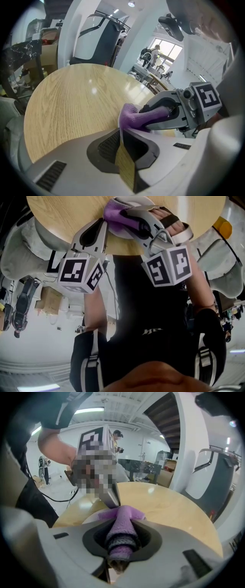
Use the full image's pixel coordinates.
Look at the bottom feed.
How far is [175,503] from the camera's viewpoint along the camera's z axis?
0.19m

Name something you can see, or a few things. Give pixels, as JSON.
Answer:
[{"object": "cloth", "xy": [120, 533]}]

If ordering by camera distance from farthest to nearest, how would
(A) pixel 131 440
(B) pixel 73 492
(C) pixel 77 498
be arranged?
(A) pixel 131 440 → (B) pixel 73 492 → (C) pixel 77 498

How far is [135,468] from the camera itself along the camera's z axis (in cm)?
64.9

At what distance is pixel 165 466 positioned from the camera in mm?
1150

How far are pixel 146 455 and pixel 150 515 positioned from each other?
376.1 centimetres

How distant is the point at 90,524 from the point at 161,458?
7.641ft

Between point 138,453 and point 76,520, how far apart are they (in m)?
3.59

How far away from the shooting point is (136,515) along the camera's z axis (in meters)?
0.12

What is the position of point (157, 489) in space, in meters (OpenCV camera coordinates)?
(0.190, 0.003, 0.288)

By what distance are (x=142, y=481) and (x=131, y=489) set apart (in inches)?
46.03

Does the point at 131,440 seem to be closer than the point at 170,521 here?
No

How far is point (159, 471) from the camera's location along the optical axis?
2.475ft

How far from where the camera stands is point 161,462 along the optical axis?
1.28m

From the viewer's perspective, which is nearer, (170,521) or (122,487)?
(170,521)

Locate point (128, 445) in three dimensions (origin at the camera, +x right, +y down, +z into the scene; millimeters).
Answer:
(292, -2255, 2572)

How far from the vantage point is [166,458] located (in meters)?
1.14

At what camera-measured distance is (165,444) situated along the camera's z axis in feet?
9.04
